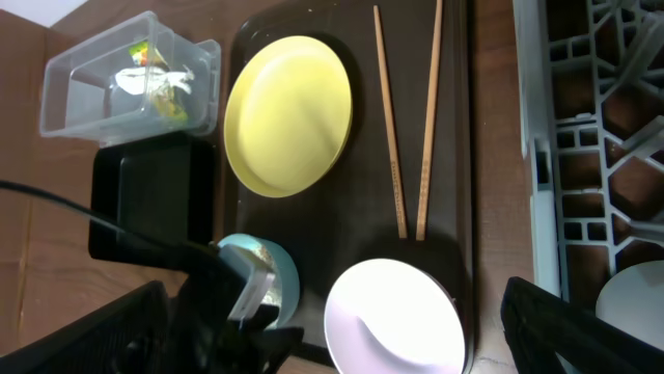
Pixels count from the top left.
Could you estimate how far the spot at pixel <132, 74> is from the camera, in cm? about 56.4 centimetres
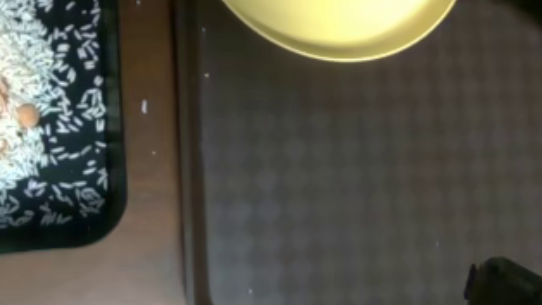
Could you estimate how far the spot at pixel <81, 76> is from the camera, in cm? about 30.7 centimetres
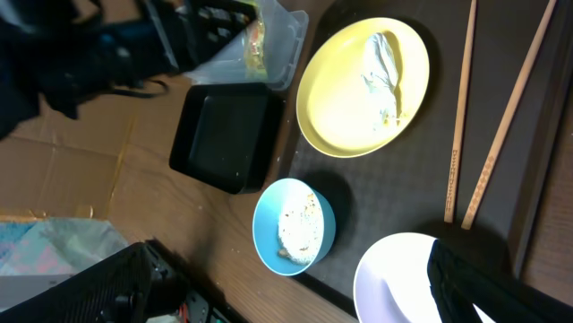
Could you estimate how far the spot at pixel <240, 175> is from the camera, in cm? about 51.7 centimetres
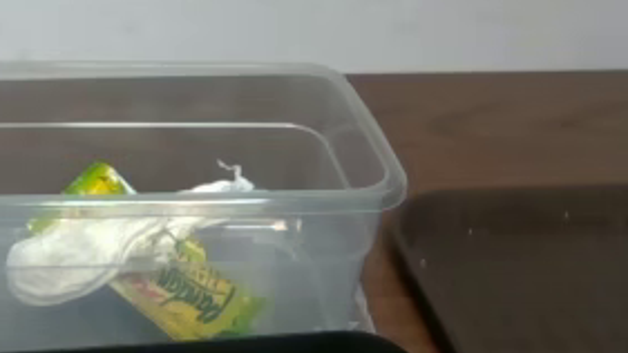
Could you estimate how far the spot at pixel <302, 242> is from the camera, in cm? about 27.9 centimetres
